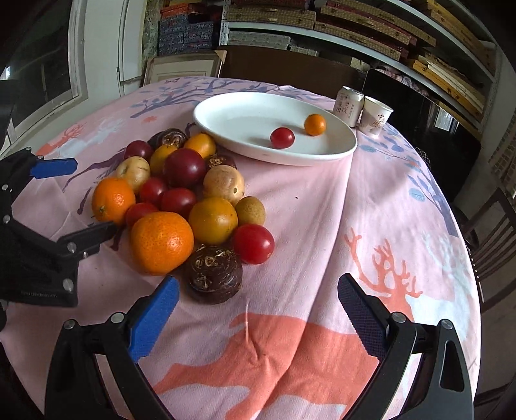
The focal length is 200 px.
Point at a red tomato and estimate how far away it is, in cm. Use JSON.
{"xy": [253, 242], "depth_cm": 13.8}
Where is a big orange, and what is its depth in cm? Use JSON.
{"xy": [162, 236], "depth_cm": 10.9}
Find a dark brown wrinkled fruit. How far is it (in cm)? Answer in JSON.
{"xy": [213, 268], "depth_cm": 12.0}
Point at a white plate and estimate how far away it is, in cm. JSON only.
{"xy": [241, 120], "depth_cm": 30.7}
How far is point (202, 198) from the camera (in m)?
0.169
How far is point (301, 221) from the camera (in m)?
0.183
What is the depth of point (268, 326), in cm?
11.8
